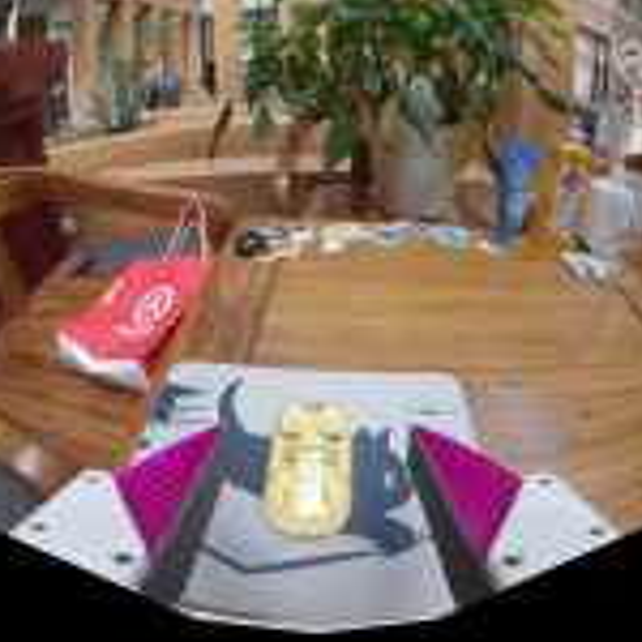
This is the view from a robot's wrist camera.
**Question:** How far from the camera would you say the spot at pixel [438, 160] is?
**Answer:** 834 mm

**Question:** What is the depth value of the spot at pixel [130, 32]?
**Answer:** 3955 mm

**Question:** Let me know the depth of the spot at pixel [216, 49].
**Answer:** 3478 mm

**Question:** What's the z-distance of the spot at pixel [241, 498] from the camera?
**Answer:** 232 mm

**Question:** If you measured from the camera, would the spot at pixel [481, 545] or the spot at pixel [455, 310] be closer?
**Answer:** the spot at pixel [481, 545]

**Question:** Find the depth of the spot at pixel [57, 151].
**Answer:** 1778 mm

